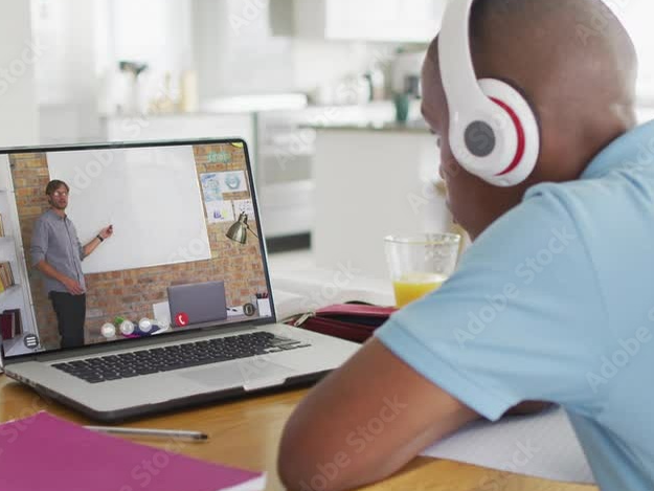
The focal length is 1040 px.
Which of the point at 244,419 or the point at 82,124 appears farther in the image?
the point at 82,124

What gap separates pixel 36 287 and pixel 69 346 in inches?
3.0

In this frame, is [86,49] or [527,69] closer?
[527,69]

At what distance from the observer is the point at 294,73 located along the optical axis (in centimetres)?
695

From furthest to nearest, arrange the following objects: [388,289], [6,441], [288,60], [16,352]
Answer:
[288,60] > [388,289] > [16,352] > [6,441]

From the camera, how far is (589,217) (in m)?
0.78

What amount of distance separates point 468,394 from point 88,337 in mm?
582

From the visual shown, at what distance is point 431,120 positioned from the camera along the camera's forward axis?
3.35ft

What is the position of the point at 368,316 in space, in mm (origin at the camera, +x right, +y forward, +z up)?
(53, 1326, -91)

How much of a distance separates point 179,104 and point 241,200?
199 inches

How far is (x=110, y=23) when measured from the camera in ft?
19.2

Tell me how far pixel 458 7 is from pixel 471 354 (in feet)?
1.09

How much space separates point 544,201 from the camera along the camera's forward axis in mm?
792

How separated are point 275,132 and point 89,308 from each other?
5376 millimetres

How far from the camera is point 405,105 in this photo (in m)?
5.31

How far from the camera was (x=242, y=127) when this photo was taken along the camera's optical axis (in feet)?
21.0

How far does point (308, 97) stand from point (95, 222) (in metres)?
5.92

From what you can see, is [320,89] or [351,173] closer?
[351,173]

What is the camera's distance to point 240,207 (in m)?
1.32

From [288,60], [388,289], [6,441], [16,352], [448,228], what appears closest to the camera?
[6,441]

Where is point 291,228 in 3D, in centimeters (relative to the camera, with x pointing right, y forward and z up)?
(-23, 668, 11)

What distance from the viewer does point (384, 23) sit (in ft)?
24.0

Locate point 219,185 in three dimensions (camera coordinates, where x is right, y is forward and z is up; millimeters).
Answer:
(-135, 1318, 75)
